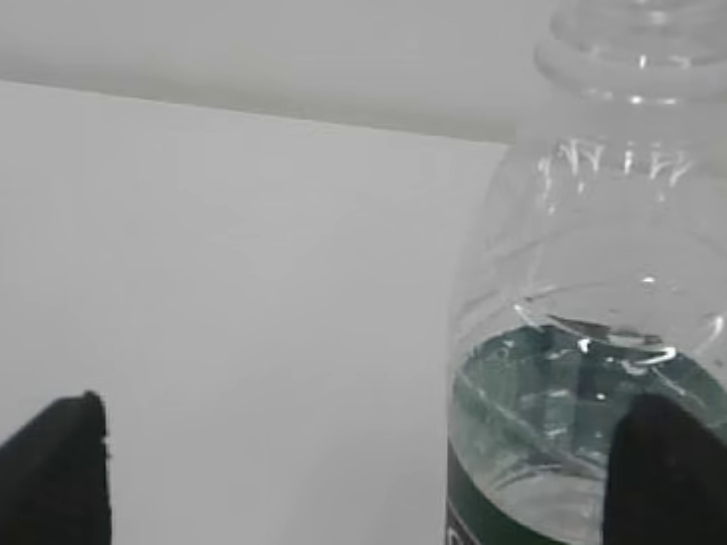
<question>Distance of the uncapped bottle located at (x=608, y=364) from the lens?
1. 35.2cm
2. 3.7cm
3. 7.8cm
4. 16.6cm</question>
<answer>4.</answer>
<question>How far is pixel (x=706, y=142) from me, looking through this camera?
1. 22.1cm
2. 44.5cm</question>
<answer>2.</answer>
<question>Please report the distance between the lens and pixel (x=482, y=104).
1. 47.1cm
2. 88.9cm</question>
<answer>1.</answer>
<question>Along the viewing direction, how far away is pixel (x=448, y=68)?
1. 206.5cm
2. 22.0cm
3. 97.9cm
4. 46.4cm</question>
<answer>4.</answer>
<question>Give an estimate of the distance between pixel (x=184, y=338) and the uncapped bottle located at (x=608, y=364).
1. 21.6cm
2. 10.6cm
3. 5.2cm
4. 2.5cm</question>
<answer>1.</answer>
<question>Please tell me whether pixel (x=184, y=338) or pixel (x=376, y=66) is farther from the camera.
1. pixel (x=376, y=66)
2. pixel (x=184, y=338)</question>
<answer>1.</answer>
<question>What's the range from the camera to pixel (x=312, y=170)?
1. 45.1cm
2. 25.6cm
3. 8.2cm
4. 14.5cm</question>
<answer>1.</answer>
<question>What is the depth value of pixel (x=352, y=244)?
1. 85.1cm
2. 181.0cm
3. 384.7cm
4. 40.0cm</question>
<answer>4.</answer>
